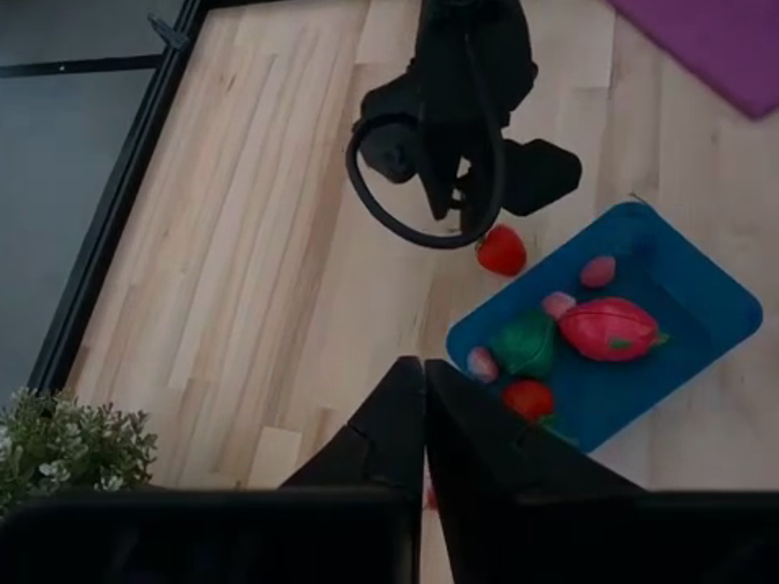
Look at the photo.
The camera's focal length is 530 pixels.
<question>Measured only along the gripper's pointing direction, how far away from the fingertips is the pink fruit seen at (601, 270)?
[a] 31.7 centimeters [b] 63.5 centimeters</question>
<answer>a</answer>
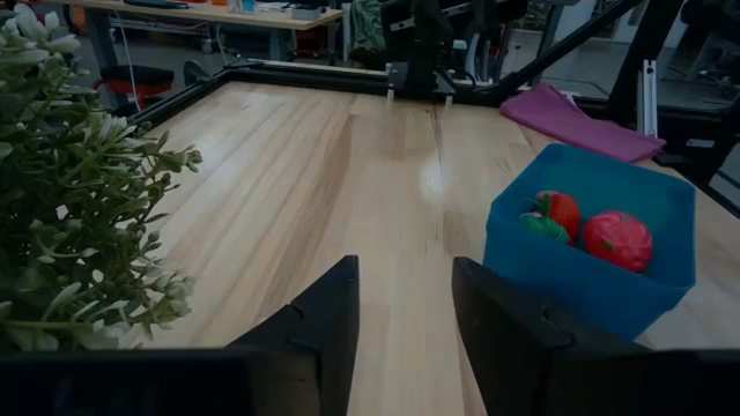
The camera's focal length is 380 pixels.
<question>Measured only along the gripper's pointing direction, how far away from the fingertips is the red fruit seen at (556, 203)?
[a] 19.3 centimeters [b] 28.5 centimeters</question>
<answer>a</answer>
